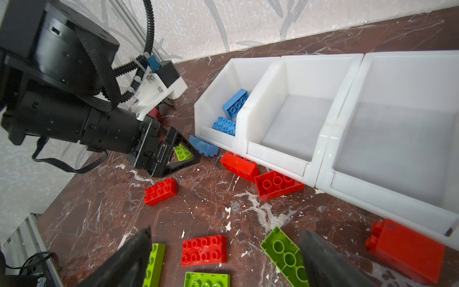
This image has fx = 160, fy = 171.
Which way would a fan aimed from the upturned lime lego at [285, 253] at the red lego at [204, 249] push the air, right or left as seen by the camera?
left
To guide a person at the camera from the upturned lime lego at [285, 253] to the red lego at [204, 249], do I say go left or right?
left
